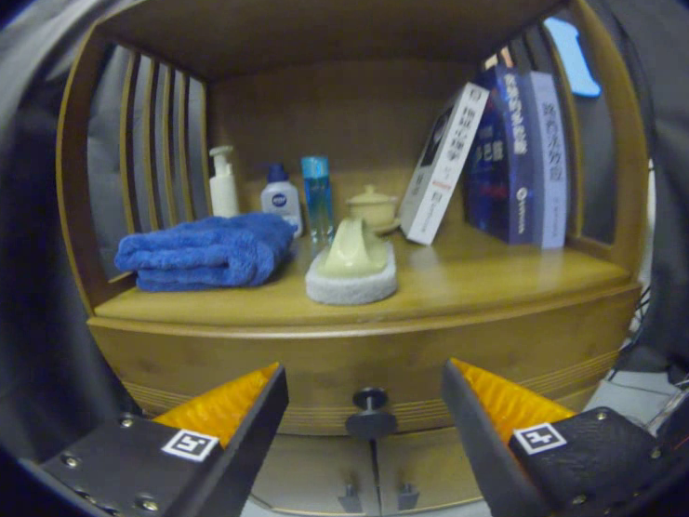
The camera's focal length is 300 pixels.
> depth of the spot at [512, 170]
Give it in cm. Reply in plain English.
The depth of the spot at [512, 170] is 31.0cm.
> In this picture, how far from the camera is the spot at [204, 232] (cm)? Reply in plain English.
In this image, the depth of the spot at [204, 232] is roughly 27.0cm.
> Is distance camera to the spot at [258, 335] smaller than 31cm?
yes
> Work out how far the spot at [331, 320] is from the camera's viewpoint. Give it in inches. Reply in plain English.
The camera is separated from the spot at [331, 320] by 8.3in.
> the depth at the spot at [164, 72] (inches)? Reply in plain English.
From the viewpoint of this photo, the spot at [164, 72] is 12.0in away.
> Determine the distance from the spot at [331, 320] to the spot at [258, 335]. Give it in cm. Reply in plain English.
Straight-line distance, the spot at [331, 320] to the spot at [258, 335]: 5.4cm.
